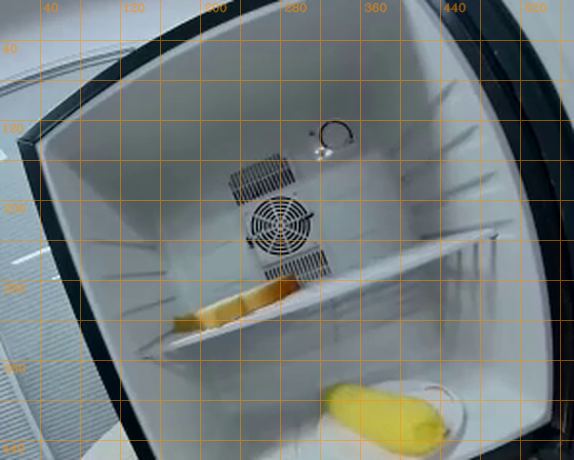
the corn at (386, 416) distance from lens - 23.3cm
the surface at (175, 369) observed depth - 29.0cm
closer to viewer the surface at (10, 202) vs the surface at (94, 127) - the surface at (94, 127)
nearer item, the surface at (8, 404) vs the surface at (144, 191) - the surface at (144, 191)
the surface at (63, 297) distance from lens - 96.3cm
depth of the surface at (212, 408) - 34.0cm
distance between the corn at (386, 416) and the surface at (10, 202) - 153.2cm
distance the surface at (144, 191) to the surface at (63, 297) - 98.0cm
